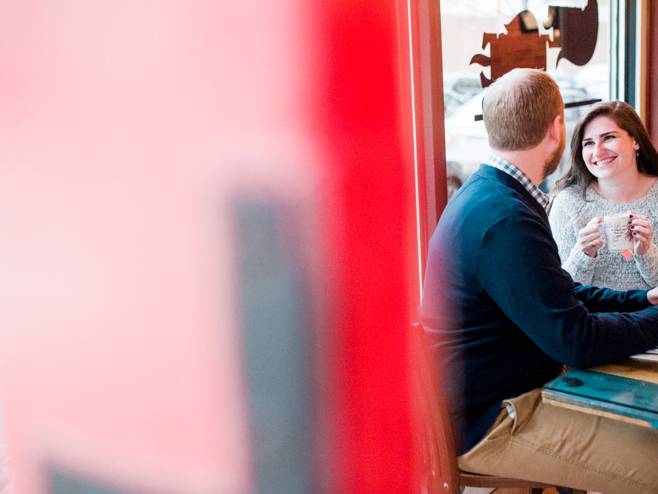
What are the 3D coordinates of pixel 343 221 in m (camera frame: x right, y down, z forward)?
(0.04, -0.07, 1.92)

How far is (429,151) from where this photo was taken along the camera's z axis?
222 cm

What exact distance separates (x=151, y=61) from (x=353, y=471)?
50.8 inches

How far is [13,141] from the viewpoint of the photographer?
1.16m

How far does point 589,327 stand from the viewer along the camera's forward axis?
1.51 metres

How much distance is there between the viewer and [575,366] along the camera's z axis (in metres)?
1.54

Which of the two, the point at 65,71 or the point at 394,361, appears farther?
the point at 394,361

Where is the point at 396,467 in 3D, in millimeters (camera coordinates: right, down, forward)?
(217, 706, 2144)

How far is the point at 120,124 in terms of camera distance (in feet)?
4.37

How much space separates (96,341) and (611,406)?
1.04 metres

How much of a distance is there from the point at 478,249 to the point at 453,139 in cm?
91

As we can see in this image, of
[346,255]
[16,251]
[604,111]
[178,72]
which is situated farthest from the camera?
[604,111]

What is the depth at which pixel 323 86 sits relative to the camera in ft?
5.91

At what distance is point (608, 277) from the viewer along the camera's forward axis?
7.62 feet

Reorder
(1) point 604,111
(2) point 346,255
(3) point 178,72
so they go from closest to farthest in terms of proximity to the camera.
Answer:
1. (3) point 178,72
2. (2) point 346,255
3. (1) point 604,111

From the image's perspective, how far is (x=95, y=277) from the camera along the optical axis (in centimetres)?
131

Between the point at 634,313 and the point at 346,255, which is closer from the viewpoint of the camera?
the point at 634,313

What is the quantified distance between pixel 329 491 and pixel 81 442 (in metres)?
0.84

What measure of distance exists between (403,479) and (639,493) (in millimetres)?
781

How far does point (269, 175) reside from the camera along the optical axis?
168cm

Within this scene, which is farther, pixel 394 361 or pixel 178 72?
pixel 394 361

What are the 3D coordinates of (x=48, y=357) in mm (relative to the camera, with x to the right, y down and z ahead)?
(-519, 203, 1224)

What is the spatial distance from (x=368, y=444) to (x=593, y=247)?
944mm
